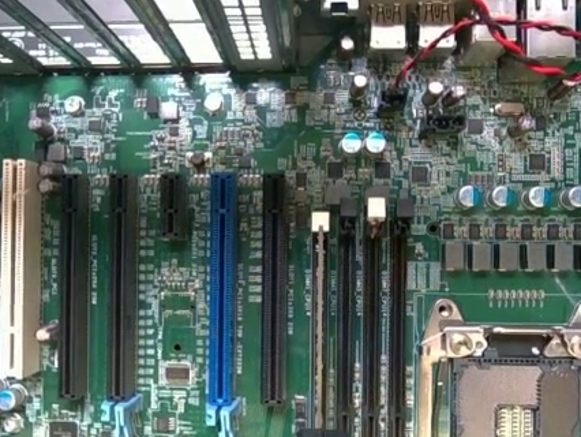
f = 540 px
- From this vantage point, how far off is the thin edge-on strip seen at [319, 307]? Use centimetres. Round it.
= 21
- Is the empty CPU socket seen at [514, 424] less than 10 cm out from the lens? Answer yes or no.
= No.
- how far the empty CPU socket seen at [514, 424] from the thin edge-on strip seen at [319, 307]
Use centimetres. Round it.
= 9
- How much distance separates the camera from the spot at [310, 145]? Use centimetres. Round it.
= 22
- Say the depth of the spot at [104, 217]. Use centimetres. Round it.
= 22
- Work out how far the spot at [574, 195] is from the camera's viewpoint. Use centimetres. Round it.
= 21
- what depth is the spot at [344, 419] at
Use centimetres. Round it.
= 21
